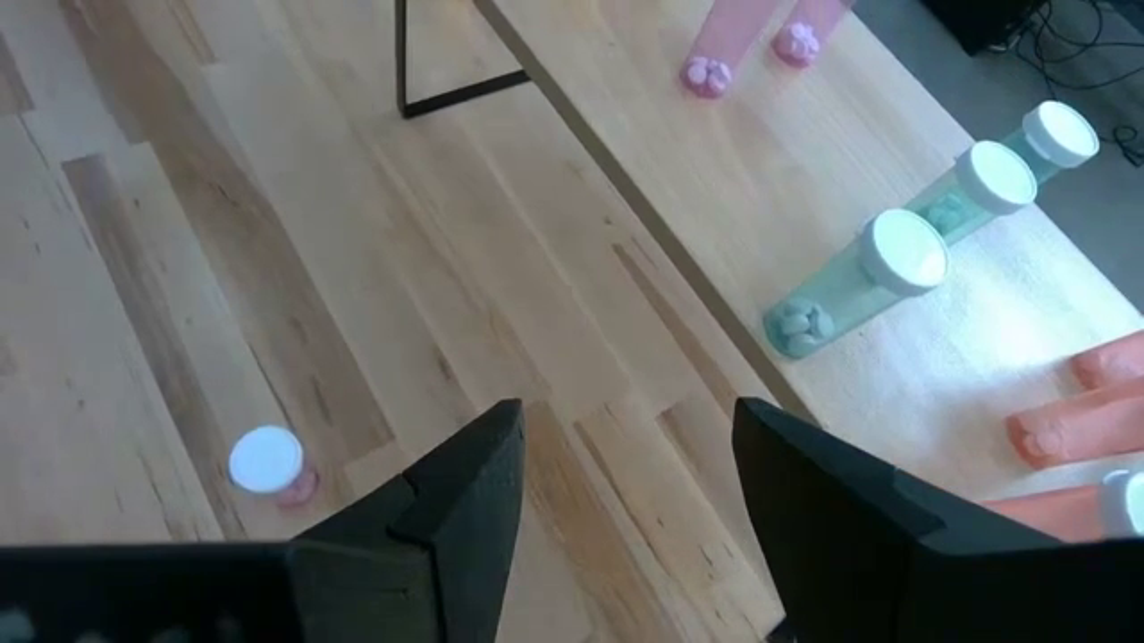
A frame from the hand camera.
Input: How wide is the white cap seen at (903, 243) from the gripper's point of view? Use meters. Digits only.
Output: 0.025
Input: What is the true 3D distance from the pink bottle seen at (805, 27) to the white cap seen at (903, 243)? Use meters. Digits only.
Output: 0.191
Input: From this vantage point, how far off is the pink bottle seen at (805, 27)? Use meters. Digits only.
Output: 0.299
